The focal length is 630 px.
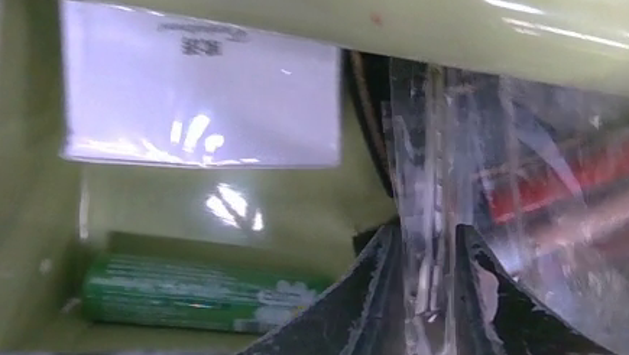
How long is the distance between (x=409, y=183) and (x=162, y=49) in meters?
0.06

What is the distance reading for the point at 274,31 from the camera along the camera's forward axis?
0.322 feet

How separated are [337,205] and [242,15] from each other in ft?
0.35

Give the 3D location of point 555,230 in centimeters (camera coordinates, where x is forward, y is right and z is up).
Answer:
(17.5, 7.1, -1.6)

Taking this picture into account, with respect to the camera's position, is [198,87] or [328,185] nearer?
[198,87]

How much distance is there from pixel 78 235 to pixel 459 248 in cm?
11.9

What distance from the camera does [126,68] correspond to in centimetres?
13.9

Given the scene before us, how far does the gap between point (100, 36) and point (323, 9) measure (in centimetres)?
6.4

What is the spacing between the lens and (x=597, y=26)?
9.0cm

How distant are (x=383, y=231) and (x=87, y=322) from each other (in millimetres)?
96

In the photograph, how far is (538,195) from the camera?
0.17m

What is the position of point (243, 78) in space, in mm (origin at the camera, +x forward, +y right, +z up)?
(140, -15, 22)

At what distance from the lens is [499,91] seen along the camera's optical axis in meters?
0.17

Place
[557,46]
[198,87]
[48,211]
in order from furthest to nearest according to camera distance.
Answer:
[48,211], [198,87], [557,46]

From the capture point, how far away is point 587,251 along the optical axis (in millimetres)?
177

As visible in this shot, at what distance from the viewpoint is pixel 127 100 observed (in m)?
0.14

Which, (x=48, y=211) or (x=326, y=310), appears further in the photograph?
(x=48, y=211)

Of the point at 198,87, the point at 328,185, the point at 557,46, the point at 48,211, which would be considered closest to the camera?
the point at 557,46

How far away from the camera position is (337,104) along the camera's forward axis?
14.2 cm

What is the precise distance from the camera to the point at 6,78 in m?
0.14

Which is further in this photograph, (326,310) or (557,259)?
(557,259)

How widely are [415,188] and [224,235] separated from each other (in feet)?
0.23

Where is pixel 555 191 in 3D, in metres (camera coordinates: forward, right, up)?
(0.175, 0.071, -0.004)
